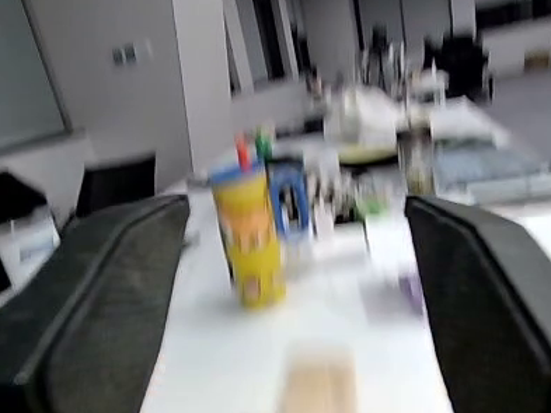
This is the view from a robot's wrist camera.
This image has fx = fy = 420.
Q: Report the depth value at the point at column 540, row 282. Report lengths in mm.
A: 59 mm
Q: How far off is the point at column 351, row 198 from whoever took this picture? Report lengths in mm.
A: 840 mm
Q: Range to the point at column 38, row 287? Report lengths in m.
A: 0.063 m
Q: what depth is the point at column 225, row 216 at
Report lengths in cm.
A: 59.9 cm
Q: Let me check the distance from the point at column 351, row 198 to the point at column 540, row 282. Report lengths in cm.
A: 79.0 cm
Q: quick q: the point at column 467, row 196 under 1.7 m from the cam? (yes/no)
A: yes
